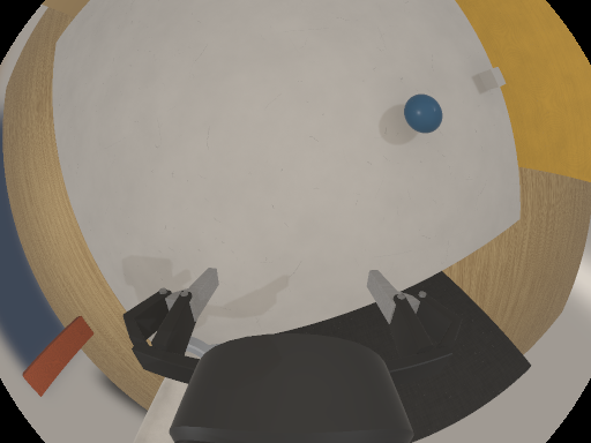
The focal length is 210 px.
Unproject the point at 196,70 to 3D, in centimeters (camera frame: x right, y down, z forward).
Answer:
(-10.6, -16.2, 16.5)

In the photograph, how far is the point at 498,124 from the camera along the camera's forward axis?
165mm

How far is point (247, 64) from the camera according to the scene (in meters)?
0.165

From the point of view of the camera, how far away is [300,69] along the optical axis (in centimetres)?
16.7

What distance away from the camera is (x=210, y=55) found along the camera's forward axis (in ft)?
0.525

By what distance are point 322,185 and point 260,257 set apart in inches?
4.04

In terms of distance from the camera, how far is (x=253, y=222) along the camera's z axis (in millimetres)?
213

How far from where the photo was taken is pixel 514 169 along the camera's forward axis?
0.180 m

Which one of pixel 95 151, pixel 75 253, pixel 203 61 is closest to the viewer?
pixel 203 61

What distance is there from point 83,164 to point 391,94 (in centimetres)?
42.8

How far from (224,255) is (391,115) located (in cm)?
23.5

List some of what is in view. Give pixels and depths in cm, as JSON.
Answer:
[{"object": "ball", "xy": [423, 113], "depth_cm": 14.3}]

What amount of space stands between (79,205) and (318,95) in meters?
0.397

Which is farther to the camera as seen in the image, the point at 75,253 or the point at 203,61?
the point at 75,253

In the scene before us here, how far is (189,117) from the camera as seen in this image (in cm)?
18.1

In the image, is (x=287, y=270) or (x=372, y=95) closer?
(x=372, y=95)

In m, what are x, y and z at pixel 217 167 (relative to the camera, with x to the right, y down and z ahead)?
(-0.079, -0.055, 0.197)

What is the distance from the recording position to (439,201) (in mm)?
201
